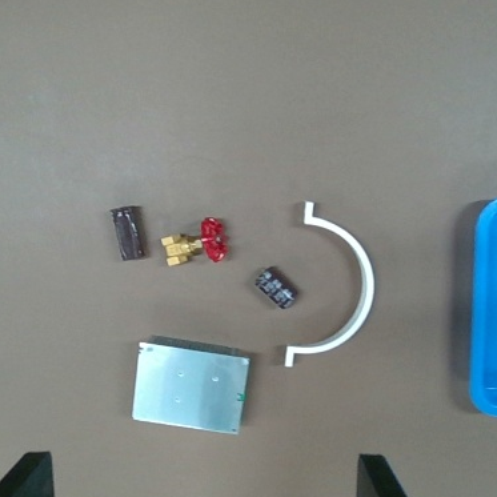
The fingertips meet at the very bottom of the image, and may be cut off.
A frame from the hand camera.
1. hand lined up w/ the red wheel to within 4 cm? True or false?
false
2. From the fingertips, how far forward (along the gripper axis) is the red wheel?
42.9 cm
